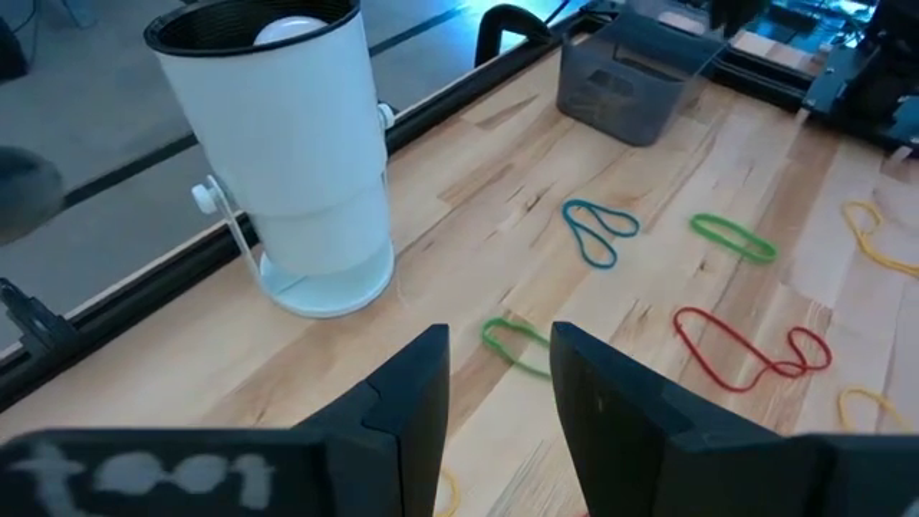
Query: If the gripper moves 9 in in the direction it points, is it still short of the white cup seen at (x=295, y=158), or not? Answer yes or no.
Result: No.
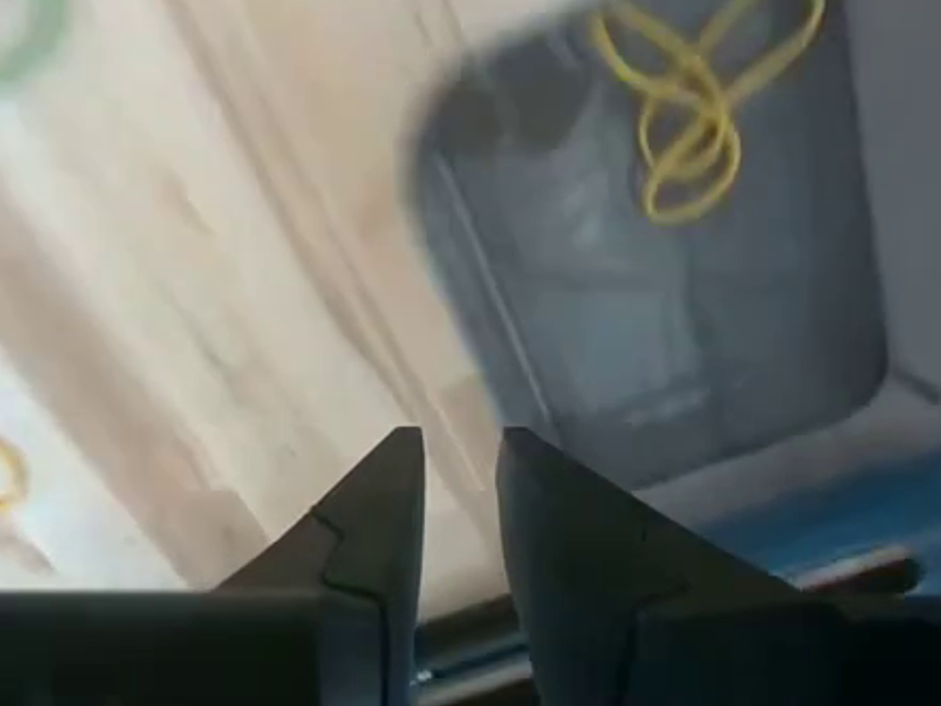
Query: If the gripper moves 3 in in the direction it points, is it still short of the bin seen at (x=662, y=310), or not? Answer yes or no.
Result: Yes.
